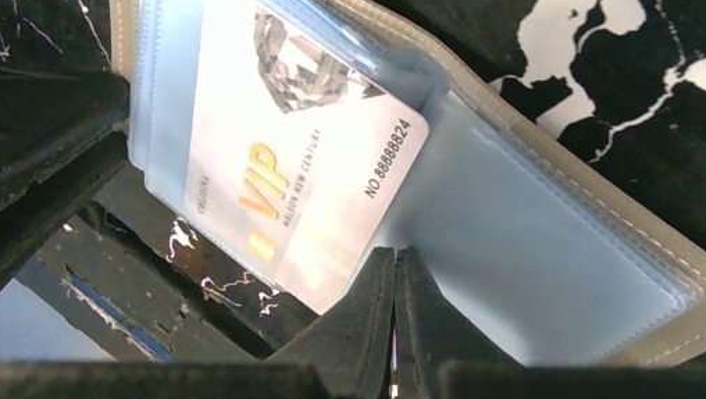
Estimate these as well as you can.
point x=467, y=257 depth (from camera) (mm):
139
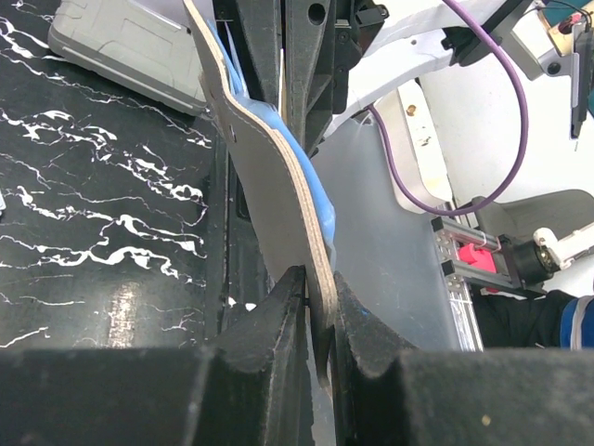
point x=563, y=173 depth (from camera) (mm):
2070
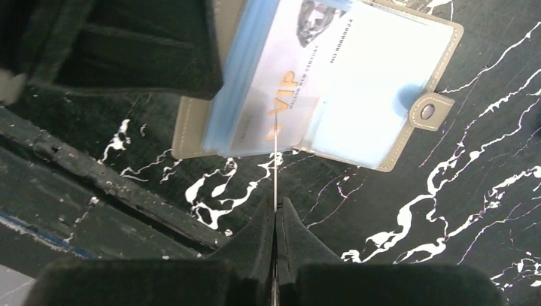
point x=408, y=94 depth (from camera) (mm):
203
